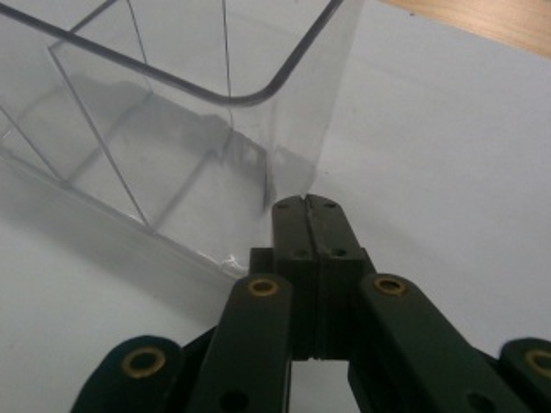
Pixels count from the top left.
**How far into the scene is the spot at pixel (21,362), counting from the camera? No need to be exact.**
Approx. 11 centimetres.

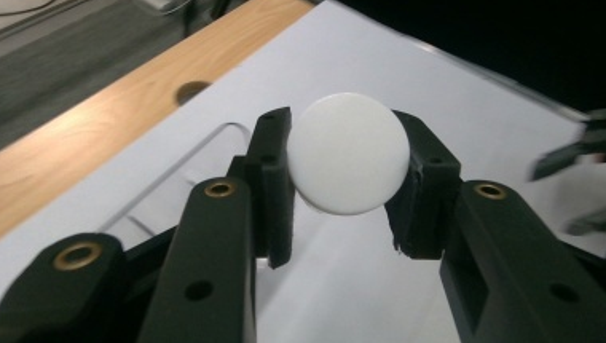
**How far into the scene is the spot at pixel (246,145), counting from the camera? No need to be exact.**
Approx. 34 centimetres.

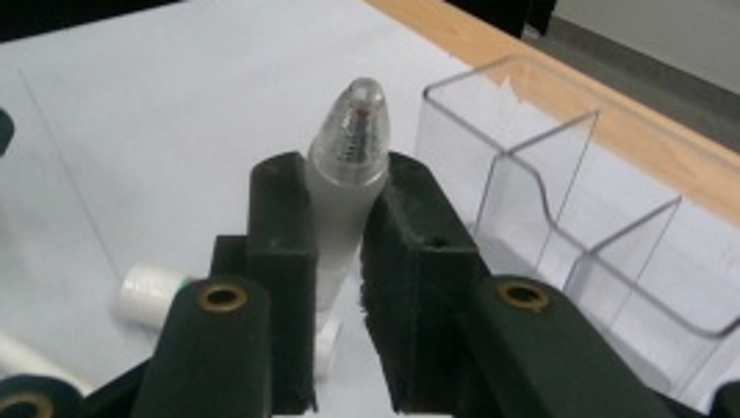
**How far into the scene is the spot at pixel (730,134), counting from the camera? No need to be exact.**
Approx. 164 centimetres.

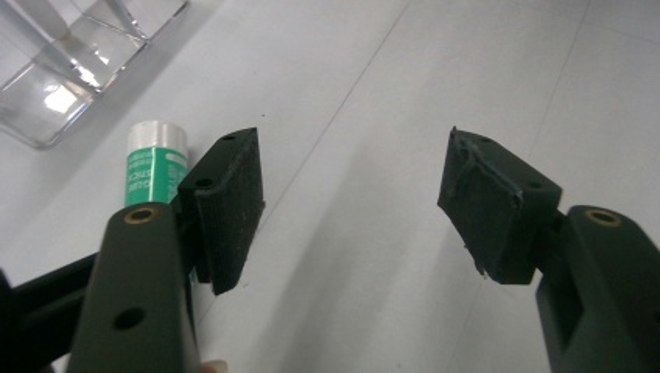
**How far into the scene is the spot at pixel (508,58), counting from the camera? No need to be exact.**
Approx. 18 centimetres.

